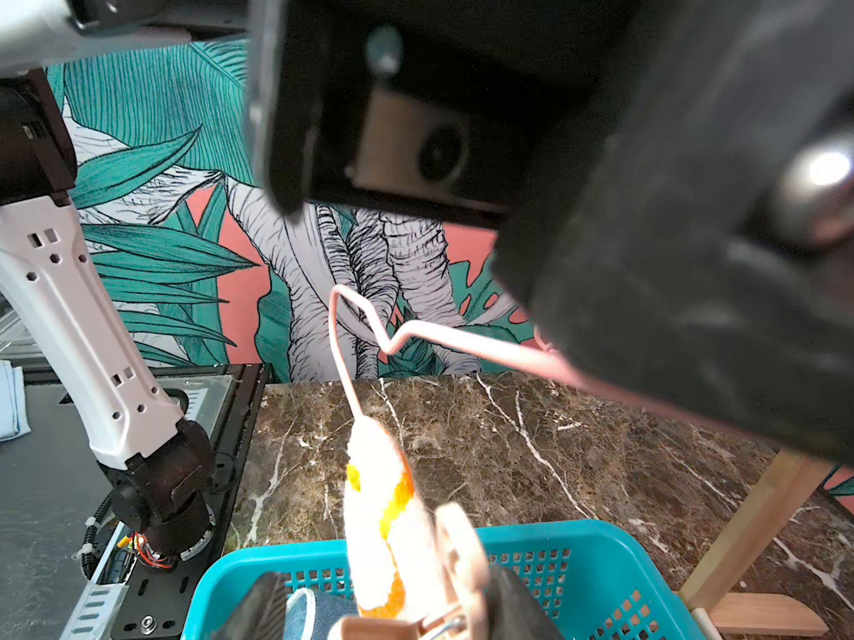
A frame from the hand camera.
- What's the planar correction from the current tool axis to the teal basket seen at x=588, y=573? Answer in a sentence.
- The sideways and vertical offset from the gripper's axis to the teal basket seen at x=588, y=573 is 17.5 cm to the right and 21.8 cm down.
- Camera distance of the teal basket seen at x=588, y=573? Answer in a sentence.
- Measured from the camera, the teal basket is 34.4 cm away.
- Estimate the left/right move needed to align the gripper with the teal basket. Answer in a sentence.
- To be in line with the teal basket, the fingertips should slide 17.5 cm to the right.
